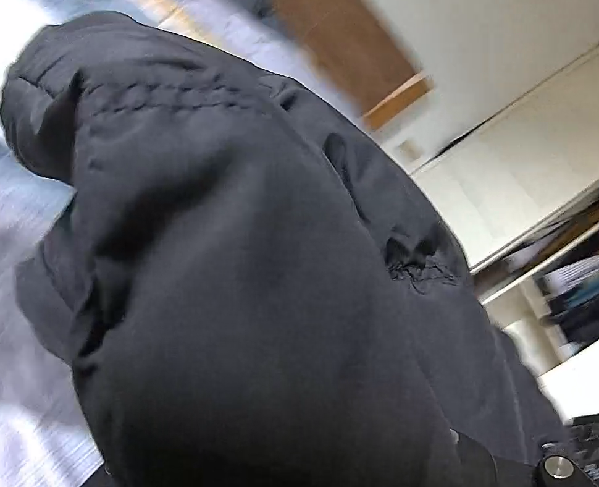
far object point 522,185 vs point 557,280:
point 522,185
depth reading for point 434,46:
5.5ft
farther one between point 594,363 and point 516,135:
point 516,135
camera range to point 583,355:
3.9ft
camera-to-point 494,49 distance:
5.6ft
